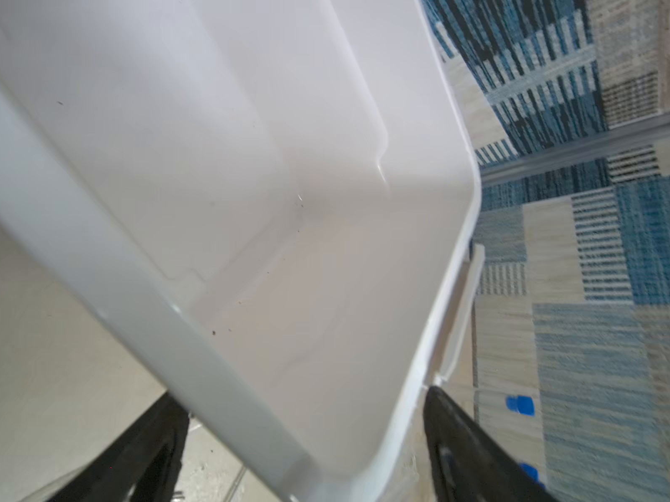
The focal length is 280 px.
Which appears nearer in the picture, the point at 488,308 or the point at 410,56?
the point at 410,56

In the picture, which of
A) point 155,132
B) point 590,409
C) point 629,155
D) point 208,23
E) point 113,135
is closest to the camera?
point 113,135

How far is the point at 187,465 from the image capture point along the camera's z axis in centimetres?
21.2

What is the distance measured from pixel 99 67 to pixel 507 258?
780 millimetres

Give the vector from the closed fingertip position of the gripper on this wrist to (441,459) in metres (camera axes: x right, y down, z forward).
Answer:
(0.043, 0.013, -0.001)

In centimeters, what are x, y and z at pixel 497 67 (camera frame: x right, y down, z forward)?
(26.9, -28.7, 49.2)

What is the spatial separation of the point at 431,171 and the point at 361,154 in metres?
0.07

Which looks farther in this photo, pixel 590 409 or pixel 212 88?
pixel 590 409

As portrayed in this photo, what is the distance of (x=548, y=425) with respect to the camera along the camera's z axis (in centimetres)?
58.6

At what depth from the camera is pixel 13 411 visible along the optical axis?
146 millimetres

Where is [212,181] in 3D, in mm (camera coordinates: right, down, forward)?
(-110, -58, 242)

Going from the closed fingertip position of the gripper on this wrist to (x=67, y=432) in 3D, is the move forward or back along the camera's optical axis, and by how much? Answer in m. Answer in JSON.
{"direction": "forward", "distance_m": 0.067}

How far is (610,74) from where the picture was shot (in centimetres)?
49.7

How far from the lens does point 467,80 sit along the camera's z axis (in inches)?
20.31

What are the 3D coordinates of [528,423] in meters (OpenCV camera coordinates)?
(0.376, 0.316, 0.606)

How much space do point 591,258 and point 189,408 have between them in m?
0.75

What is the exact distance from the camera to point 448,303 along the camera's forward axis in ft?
0.59

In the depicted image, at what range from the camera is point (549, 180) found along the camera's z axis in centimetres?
68.1

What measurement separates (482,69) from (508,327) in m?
0.49

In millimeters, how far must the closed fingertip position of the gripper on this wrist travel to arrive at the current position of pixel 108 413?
173

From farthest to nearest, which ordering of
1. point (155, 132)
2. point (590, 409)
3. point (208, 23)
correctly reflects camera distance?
point (590, 409)
point (208, 23)
point (155, 132)

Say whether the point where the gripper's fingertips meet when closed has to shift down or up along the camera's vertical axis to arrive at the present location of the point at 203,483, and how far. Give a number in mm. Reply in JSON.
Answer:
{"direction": "down", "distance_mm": 125}

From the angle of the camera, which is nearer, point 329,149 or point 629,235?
point 329,149

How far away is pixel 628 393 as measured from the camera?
0.53 meters

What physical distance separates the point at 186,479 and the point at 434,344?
21.0 cm

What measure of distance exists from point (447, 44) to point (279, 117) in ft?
1.13

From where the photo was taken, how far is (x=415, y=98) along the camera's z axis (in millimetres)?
219
